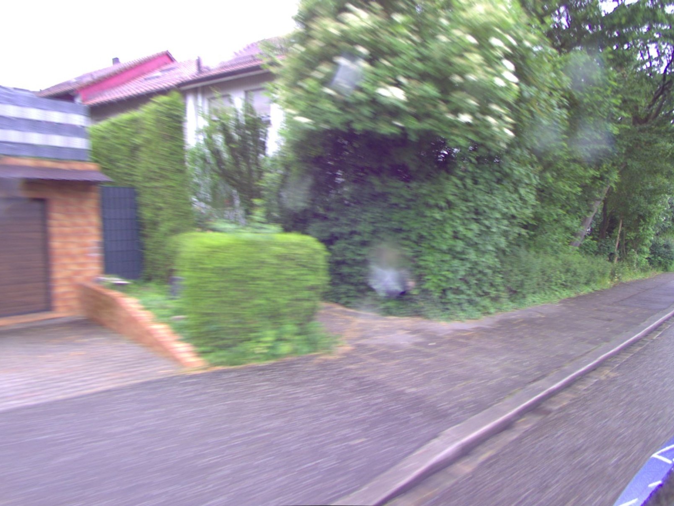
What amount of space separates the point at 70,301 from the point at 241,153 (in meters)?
4.61

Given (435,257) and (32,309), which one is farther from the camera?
(32,309)

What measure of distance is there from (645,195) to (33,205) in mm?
20792

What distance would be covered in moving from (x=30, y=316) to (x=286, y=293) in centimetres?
520

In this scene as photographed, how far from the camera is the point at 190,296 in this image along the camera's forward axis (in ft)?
14.7

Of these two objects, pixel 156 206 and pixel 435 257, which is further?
pixel 156 206

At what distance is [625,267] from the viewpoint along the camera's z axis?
1890cm

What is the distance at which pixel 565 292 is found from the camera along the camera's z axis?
10.8 m

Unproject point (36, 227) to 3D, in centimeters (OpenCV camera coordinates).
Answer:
(-535, -45, 738)

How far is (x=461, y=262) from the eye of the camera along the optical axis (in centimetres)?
693

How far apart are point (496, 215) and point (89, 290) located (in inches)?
280

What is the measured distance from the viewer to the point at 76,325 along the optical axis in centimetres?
665

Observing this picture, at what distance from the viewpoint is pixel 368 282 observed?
312 inches

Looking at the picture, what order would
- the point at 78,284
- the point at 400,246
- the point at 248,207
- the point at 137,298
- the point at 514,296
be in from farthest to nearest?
the point at 248,207
the point at 514,296
the point at 78,284
the point at 400,246
the point at 137,298

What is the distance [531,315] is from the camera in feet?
26.1

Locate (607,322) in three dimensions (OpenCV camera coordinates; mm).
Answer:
(4964, 1219, 7775)

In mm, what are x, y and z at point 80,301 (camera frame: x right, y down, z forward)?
(-4735, 855, 7672)

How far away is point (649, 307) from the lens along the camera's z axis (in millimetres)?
9890

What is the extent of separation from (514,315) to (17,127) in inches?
368

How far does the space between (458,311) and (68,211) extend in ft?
23.5

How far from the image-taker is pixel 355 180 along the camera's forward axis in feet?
25.9

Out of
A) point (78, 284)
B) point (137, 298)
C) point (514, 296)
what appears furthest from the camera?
point (514, 296)

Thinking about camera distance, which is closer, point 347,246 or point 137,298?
point 137,298
